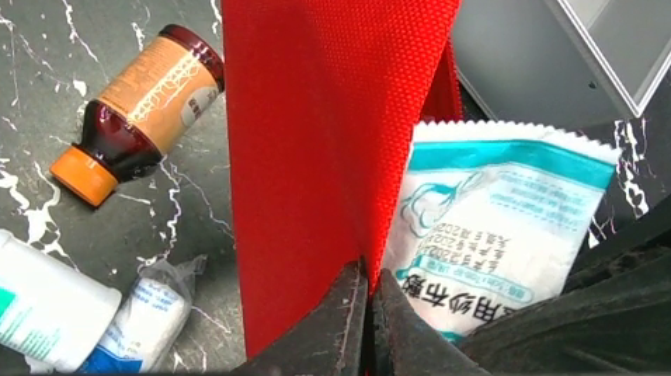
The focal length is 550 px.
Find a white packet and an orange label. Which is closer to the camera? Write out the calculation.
White packet: pixel (500, 198), depth ≈ 13.9 cm
Orange label: pixel (166, 89), depth ≈ 27.5 cm
Depths: 13.9 < 27.5
Closer: white packet
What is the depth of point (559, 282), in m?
0.146
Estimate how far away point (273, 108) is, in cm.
16.4
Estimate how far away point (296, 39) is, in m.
0.148
